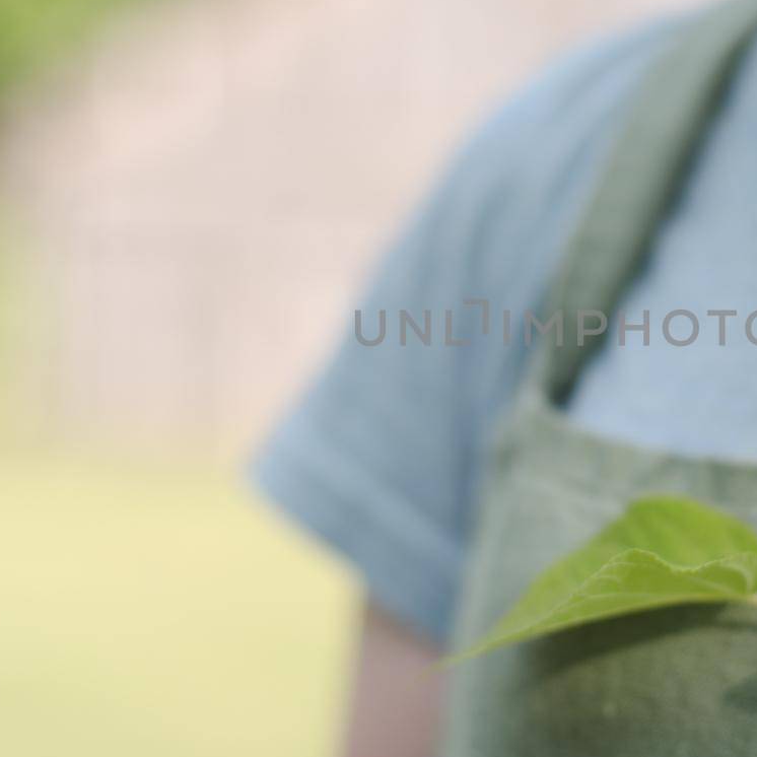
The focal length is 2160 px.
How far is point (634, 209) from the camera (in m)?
0.728
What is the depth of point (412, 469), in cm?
80.8
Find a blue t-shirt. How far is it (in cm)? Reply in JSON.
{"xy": [679, 337], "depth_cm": 71.1}
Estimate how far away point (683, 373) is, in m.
0.702
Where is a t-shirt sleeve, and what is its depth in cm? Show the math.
Position in the image: (438, 391)
Endpoints: (346, 556), (600, 41)
Size in the image = √((600 − 346)² + (556 − 41)²) = 574 px
Real size ≈ 21.5 cm
Depth = focal length × real size ÷ size in the image = 2160 × 21.5 ÷ 574 = 80.9 cm
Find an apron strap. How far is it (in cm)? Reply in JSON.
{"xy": [657, 160], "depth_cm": 73.6}
